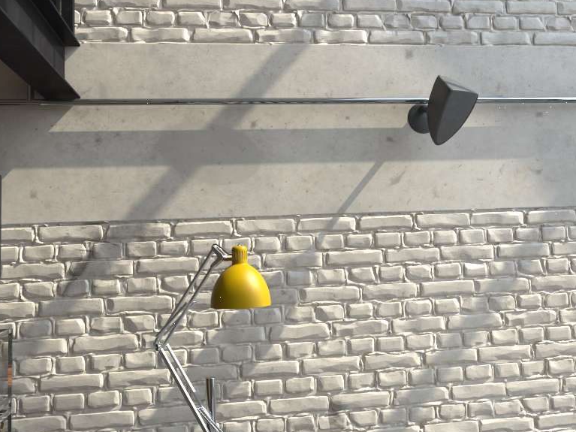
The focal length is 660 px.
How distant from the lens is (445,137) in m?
2.86

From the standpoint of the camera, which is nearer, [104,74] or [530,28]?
[104,74]

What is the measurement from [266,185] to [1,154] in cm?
112

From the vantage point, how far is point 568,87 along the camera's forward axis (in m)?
3.13

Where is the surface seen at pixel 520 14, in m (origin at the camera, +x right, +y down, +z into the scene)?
(1.12, -0.97, 3.13)

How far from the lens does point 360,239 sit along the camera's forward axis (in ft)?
9.79

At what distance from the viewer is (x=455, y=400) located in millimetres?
3008

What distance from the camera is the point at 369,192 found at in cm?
300

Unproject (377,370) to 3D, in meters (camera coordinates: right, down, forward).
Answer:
(0.40, 0.68, 2.97)

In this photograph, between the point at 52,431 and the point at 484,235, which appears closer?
the point at 52,431

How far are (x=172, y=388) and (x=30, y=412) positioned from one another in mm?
572

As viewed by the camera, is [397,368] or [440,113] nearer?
[440,113]

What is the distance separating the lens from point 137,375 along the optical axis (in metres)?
2.86

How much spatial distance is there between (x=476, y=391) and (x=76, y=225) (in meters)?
1.91

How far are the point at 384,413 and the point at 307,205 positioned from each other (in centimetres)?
97

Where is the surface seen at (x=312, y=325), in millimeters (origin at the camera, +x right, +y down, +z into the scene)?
(110, 479, 2949)

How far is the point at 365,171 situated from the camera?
118 inches

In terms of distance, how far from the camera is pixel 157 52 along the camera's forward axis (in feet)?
9.57

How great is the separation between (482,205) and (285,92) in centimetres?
105

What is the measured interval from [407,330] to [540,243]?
76 centimetres

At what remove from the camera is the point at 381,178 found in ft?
9.87
